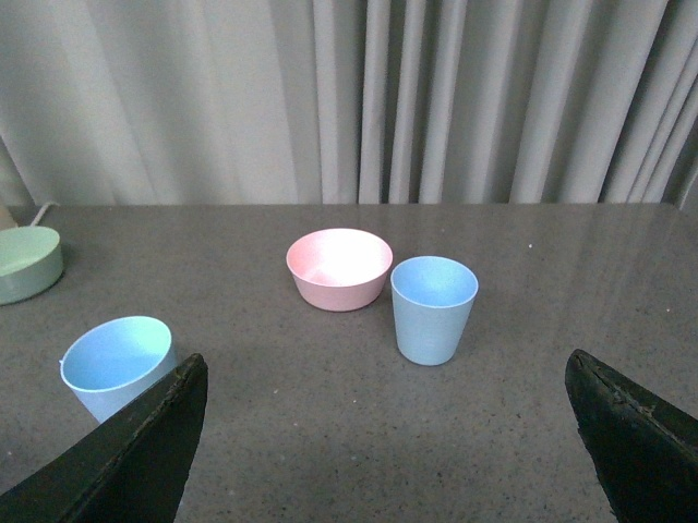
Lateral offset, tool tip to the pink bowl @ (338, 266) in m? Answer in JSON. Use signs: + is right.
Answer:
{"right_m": -0.02}
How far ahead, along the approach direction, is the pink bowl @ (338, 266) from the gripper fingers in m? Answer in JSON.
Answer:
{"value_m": 0.40}
